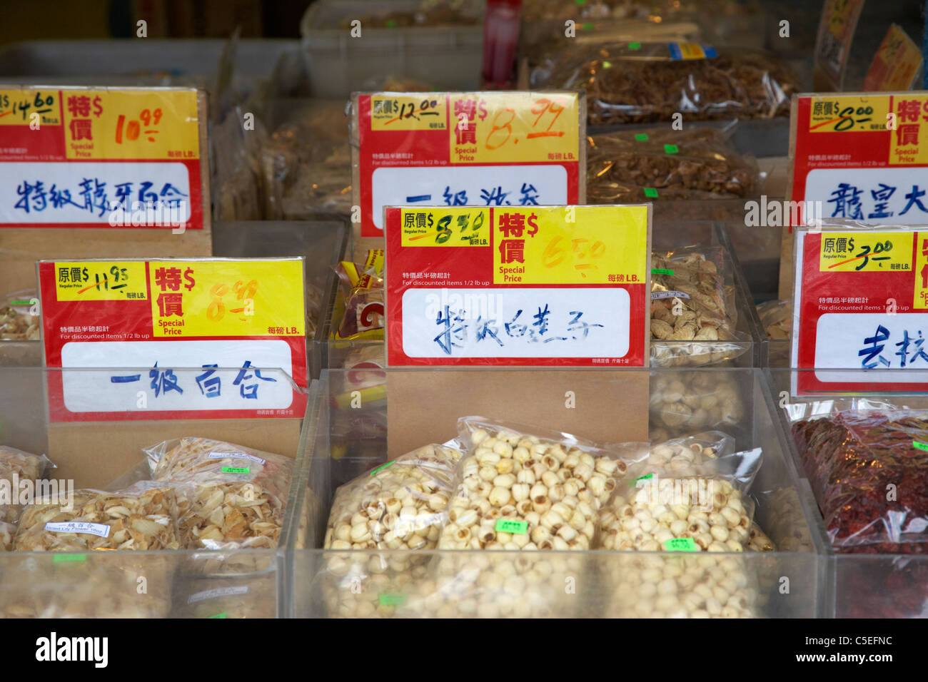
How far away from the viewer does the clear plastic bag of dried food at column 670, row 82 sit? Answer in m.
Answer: 1.597 m
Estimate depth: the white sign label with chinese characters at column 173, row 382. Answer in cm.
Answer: 101.4 cm
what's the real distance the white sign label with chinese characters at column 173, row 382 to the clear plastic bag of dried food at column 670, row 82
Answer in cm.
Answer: 78.8 cm
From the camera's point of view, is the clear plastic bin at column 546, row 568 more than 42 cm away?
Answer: Yes
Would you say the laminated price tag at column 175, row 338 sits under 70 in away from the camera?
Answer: Yes
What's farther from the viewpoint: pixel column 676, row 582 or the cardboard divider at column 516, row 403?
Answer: The cardboard divider at column 516, row 403
